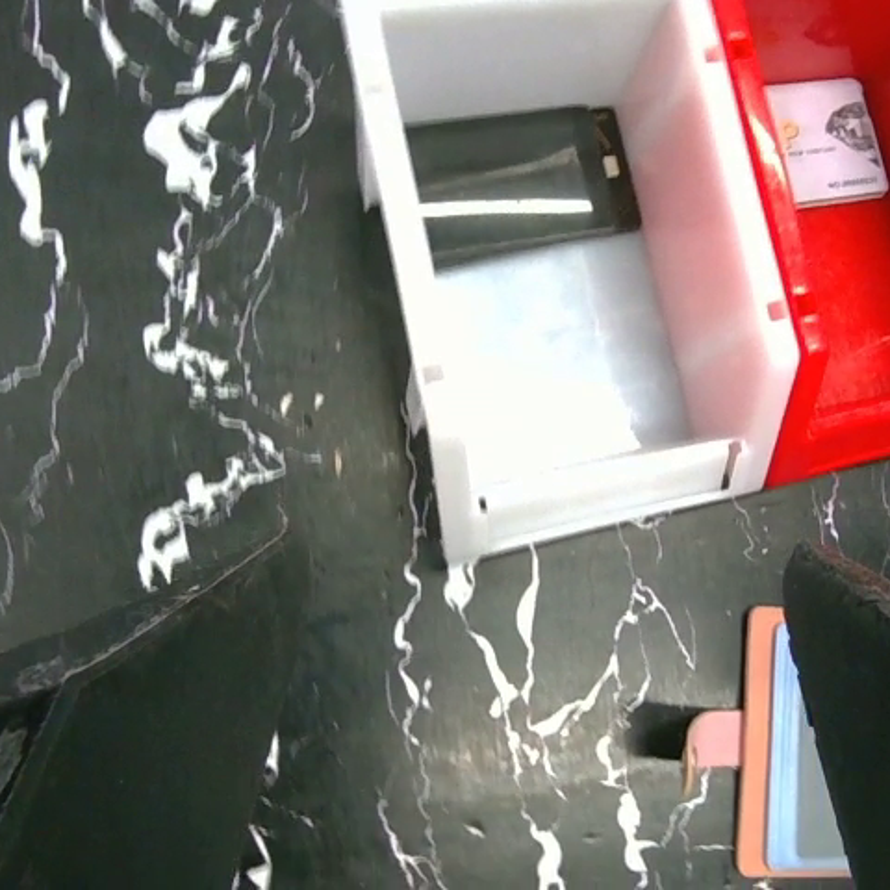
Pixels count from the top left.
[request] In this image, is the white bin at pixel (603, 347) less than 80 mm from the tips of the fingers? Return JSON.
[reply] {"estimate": false}
